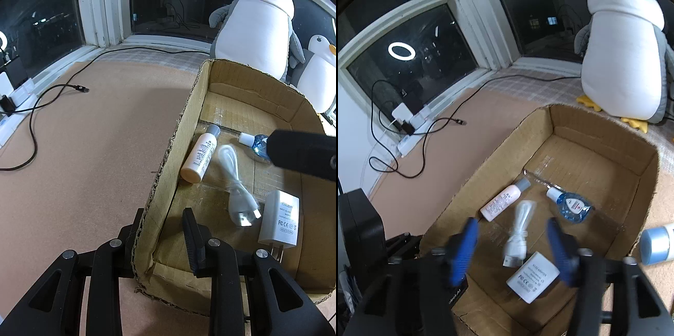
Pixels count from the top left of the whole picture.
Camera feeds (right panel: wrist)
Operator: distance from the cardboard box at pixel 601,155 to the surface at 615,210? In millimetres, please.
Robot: 84mm
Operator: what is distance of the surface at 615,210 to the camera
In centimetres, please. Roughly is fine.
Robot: 15cm
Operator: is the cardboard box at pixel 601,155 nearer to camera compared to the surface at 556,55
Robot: yes
